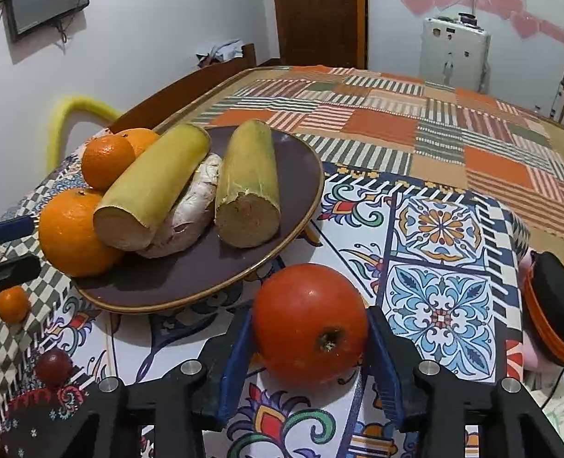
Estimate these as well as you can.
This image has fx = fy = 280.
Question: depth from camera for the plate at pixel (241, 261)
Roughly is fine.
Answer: around 6in

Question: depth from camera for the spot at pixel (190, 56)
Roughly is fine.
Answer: around 62in

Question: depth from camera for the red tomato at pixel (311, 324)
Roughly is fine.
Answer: around 4in

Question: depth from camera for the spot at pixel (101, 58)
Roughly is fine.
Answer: around 40in

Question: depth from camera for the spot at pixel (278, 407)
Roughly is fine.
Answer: around 4in

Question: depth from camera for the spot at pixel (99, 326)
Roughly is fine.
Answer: around 6in

